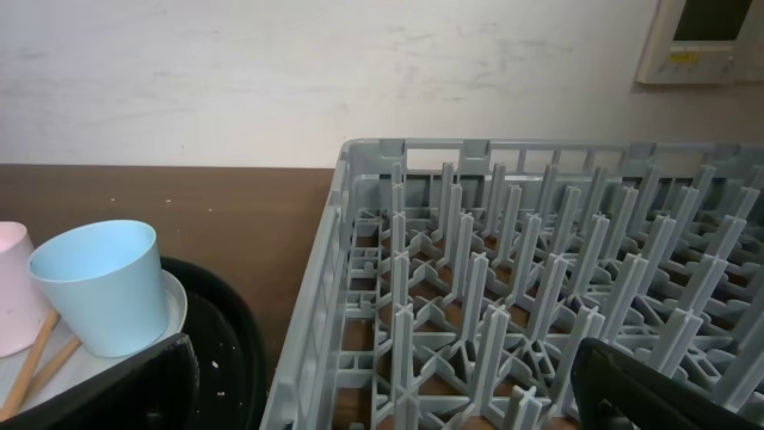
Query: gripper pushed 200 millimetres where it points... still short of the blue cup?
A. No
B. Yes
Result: A
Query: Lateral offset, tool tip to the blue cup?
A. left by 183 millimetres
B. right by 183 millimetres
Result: A
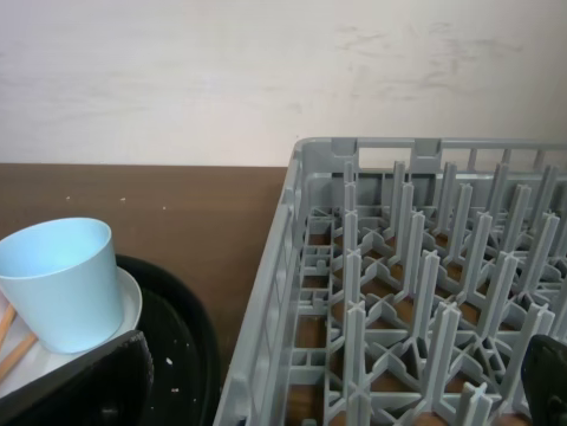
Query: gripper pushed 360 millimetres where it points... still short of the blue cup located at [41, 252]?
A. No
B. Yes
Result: A
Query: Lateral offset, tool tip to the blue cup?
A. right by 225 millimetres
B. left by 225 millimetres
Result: B
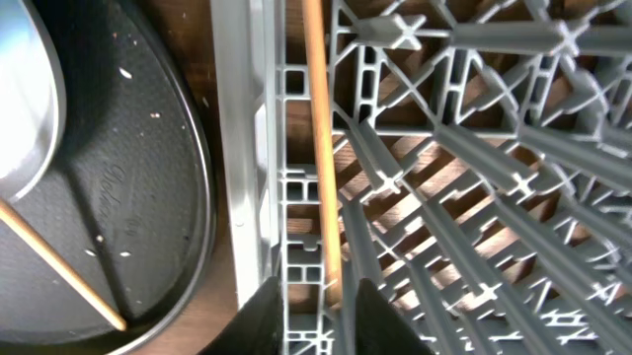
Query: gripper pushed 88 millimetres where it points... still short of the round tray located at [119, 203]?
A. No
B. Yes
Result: B
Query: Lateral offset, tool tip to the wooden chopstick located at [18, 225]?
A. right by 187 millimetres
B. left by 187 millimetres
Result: B
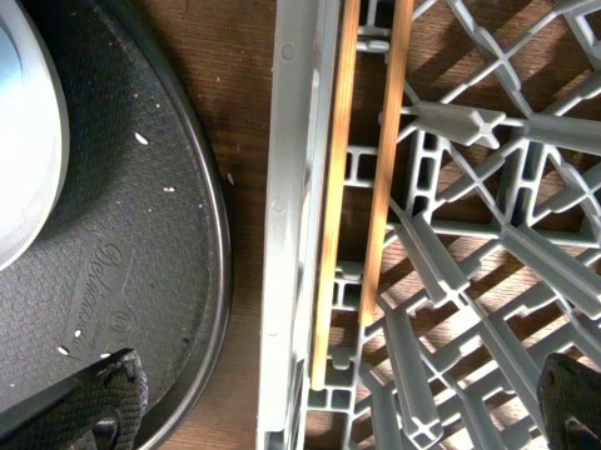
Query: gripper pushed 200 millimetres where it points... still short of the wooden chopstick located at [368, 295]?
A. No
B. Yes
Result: A
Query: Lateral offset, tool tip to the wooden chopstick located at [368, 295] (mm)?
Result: right by 16 millimetres
